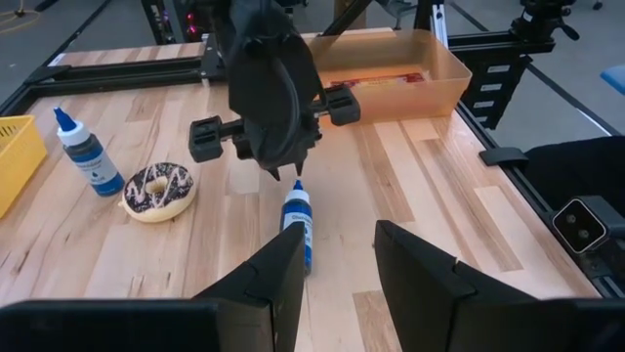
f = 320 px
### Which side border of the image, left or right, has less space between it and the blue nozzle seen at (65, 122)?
Left.

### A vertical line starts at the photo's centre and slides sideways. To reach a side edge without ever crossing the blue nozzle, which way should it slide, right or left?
Right.

